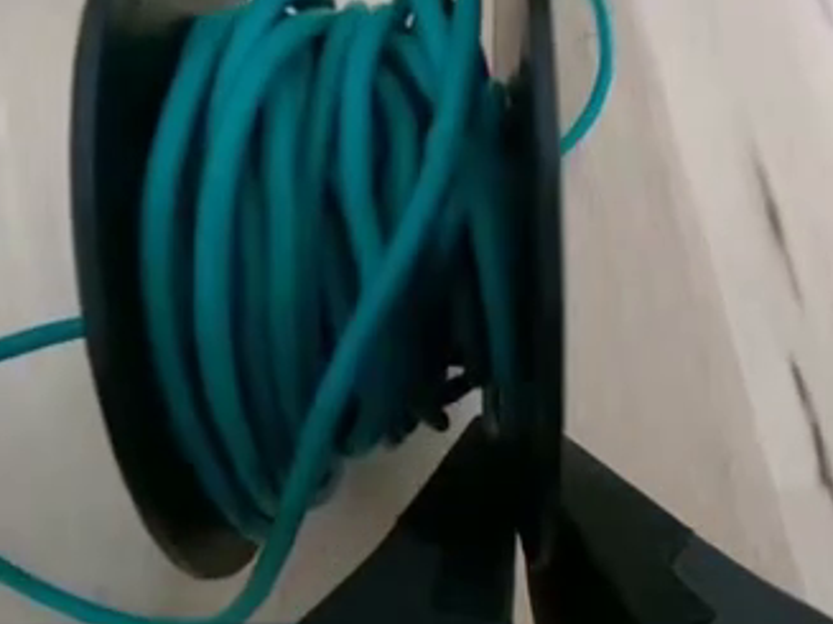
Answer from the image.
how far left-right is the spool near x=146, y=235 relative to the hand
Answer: Approximately 3.8 centimeters to the left.
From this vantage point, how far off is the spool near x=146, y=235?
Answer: Looks like 7.7 centimeters.
